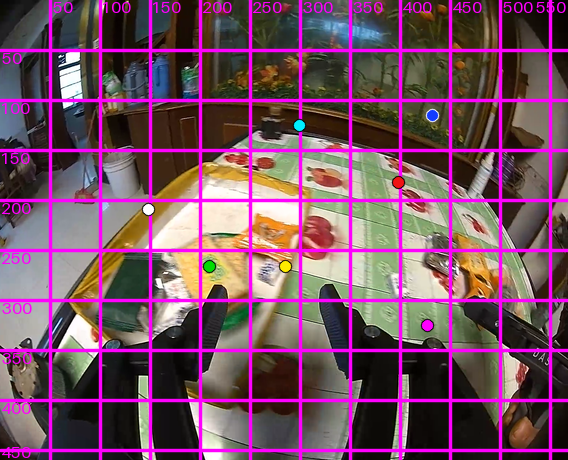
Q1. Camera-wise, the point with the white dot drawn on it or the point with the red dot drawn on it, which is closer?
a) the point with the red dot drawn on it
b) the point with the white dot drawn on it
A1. b)

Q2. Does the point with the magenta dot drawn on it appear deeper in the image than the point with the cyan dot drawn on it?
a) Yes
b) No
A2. b)

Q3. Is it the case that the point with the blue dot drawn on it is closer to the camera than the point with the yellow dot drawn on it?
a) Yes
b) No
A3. b)

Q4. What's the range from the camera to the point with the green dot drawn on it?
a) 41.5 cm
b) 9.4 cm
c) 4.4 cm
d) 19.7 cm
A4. d)

